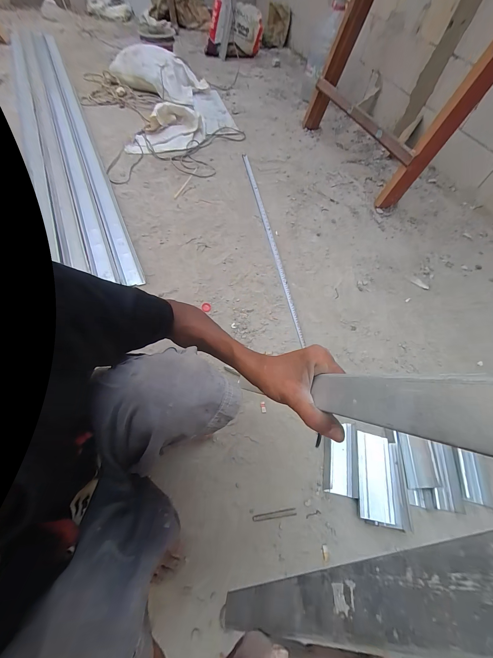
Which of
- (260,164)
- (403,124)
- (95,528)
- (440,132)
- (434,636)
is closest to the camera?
(434,636)

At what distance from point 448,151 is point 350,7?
2.623ft

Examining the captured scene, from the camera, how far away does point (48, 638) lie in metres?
0.194

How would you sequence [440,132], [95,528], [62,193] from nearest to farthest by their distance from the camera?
[95,528] → [440,132] → [62,193]

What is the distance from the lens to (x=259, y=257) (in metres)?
0.991

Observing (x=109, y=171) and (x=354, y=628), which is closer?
(x=354, y=628)

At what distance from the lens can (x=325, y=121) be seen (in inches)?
62.97

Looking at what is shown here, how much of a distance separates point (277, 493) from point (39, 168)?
162.1 cm

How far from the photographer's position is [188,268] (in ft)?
3.078

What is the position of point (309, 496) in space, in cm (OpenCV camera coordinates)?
(15.5, 41.4, 61.7)

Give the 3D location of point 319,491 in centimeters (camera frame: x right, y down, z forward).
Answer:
(18.3, 40.5, 62.3)

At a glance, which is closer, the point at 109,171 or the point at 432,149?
the point at 432,149

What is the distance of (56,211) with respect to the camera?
1057 millimetres

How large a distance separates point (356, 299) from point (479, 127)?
1060mm

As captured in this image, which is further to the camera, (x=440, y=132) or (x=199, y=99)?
(x=199, y=99)

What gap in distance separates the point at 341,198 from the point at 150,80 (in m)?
1.450

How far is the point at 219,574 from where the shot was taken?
1.765 feet

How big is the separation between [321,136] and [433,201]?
0.759 metres

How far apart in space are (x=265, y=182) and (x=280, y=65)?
1.618 metres

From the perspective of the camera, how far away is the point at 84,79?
1.694 meters

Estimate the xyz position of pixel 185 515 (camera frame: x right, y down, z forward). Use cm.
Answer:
(-14.2, 43.4, 58.2)

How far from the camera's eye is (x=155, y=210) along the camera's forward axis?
1.095m

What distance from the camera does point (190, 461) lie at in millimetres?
628
